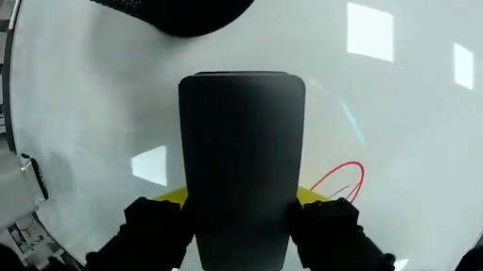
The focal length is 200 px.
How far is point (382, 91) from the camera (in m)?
0.091
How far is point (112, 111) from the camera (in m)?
0.127
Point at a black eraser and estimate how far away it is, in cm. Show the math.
Pixel: (241, 170)
Edges: (185, 172), (299, 172)
Size in pixels = 299 − 185 = 114 px
Actual size ≈ 4.8 cm
Depth = focal length × actual size / size in pixels = 200 × 4.8 / 114 = 8.4 cm
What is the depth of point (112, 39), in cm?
11.9
